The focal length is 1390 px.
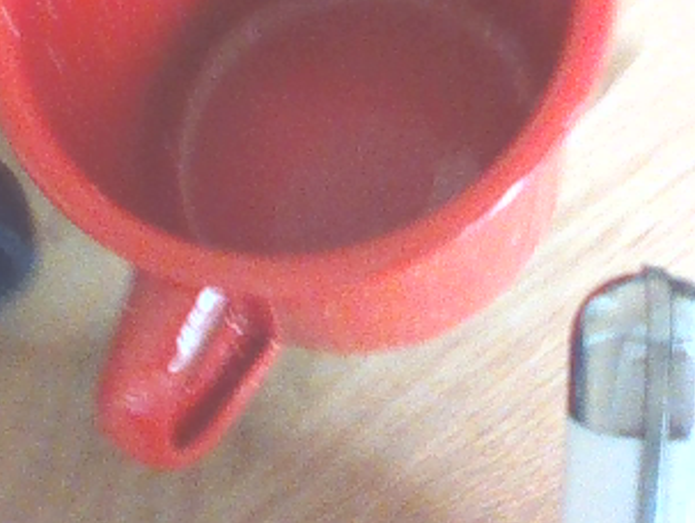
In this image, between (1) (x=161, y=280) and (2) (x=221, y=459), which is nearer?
(1) (x=161, y=280)

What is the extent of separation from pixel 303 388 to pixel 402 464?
0.91 inches

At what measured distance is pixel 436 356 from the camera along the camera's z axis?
0.26 metres

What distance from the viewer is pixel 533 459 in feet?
0.82

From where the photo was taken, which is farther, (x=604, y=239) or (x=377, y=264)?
(x=604, y=239)

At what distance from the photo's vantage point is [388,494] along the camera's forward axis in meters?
0.25

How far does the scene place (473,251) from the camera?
0.20 metres

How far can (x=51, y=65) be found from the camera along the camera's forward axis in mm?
208

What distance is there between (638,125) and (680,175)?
12mm

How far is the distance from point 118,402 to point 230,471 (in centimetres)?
6.3

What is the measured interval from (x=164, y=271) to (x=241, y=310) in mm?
31

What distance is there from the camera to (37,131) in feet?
0.62

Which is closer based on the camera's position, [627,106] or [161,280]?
[161,280]

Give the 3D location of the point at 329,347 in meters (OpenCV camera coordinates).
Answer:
(-0.003, 0.016, 0.251)

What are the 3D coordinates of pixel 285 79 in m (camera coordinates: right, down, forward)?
(-0.012, -0.036, 0.272)

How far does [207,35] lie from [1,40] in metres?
0.08

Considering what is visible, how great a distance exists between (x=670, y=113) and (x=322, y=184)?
6.7 cm

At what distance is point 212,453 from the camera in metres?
0.26

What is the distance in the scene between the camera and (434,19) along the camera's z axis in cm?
27.2

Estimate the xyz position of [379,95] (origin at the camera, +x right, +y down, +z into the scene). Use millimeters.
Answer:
(6, -32, 270)

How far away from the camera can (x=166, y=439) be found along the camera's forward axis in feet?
0.69
